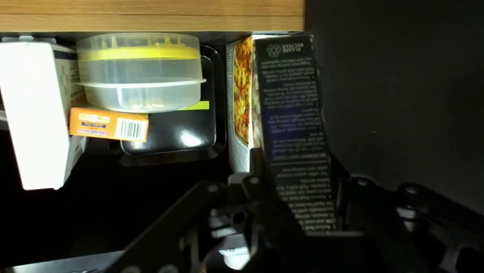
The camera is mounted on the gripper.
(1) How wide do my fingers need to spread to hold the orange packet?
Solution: 4 cm.
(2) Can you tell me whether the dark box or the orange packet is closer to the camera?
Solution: The dark box.
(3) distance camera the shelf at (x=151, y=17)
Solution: 34 cm.
